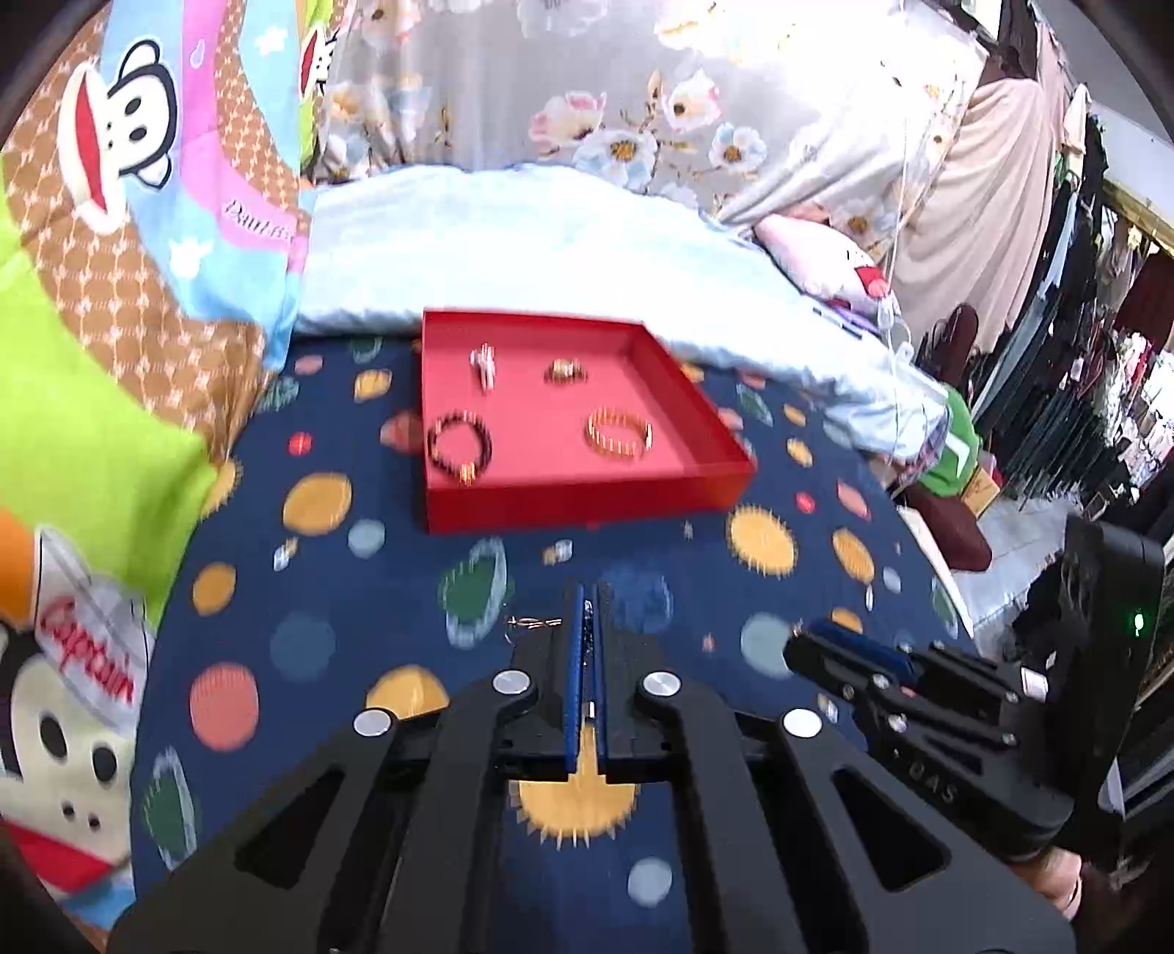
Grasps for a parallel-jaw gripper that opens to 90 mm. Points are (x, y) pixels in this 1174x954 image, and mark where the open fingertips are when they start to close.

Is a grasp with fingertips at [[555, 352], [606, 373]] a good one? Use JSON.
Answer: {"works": false, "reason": "misses"}

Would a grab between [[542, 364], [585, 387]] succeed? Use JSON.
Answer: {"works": true}

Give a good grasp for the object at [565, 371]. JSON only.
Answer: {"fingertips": [[538, 364], [593, 387]]}

